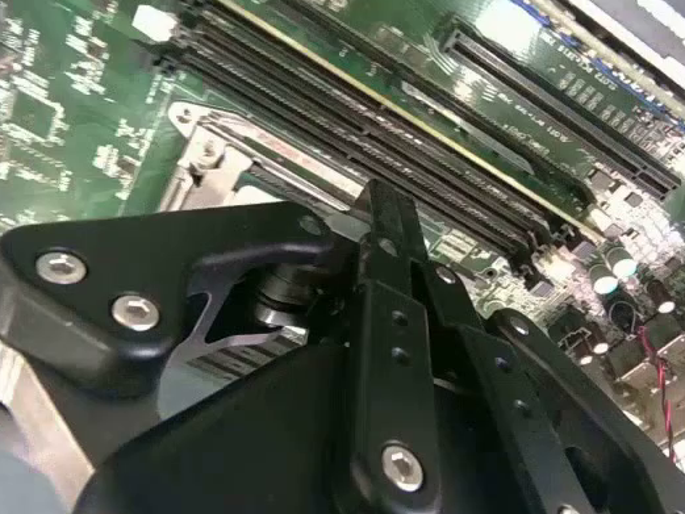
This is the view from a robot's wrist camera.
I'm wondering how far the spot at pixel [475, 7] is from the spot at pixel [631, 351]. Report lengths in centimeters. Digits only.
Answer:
15.1
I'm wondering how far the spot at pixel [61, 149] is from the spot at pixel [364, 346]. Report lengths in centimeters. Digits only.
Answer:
15.8
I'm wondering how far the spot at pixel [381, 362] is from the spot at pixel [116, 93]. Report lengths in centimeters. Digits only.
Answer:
14.3
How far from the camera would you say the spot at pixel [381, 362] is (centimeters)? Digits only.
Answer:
8.0
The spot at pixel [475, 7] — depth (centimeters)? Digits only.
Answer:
14.8
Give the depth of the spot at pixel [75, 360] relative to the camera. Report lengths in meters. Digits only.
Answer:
0.067
